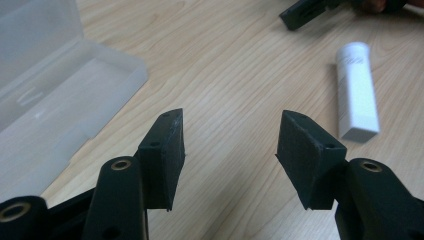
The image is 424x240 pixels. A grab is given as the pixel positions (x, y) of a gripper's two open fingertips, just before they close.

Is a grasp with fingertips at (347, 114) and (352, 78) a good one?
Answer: No

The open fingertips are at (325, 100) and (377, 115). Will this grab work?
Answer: Yes

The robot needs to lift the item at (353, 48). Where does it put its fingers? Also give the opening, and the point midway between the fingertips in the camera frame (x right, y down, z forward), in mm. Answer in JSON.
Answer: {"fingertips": [[323, 90], [377, 100]], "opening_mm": 43, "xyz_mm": [116, -20, 178]}

